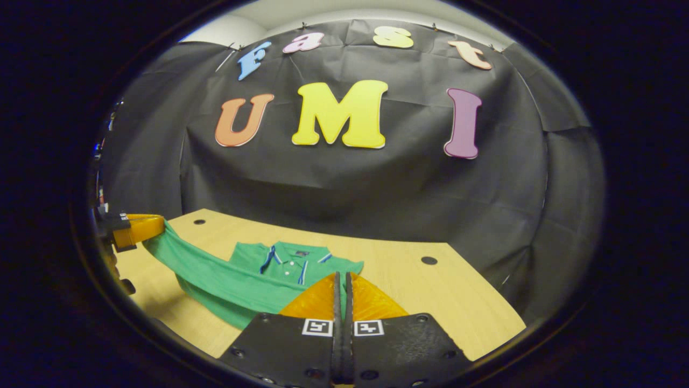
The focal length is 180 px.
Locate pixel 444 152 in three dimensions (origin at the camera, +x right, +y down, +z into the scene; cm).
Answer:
(34.5, -18.5, 51.6)

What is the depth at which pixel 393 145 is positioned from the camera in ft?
1.809

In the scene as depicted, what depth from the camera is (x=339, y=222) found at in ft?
2.174

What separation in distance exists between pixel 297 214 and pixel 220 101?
2.795 feet

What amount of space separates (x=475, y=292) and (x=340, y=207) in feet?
1.828

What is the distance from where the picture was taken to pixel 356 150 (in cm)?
58.4

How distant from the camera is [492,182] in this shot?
0.483 m

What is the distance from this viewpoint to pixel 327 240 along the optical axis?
57.3 centimetres

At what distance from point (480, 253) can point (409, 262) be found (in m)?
0.367

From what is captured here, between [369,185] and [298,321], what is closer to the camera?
[298,321]

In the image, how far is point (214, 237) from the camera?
447 millimetres

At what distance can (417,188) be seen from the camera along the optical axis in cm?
58.0

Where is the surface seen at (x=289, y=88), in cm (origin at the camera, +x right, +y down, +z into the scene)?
(-24.6, -54.1, 56.8)

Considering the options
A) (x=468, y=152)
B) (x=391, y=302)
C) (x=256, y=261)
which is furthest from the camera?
(x=468, y=152)

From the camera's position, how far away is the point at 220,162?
64.3cm

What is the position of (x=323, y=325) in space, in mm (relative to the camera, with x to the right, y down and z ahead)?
(-11, 69, 61)

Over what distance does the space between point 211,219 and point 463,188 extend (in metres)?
1.039

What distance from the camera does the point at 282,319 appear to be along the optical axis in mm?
62

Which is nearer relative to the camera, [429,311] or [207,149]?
[429,311]

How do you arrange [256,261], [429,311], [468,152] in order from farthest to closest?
[468,152], [256,261], [429,311]

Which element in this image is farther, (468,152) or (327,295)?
(468,152)

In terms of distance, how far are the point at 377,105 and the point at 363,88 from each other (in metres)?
0.103

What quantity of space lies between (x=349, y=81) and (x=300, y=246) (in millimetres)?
703
